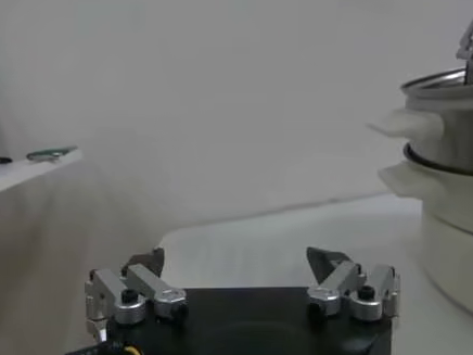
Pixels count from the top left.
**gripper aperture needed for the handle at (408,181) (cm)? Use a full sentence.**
The real width of the handle at (408,181) is roughly 3.1 centimeters.

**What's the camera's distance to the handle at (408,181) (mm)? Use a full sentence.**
Seen from the camera, the handle at (408,181) lies at a depth of 346 millimeters.

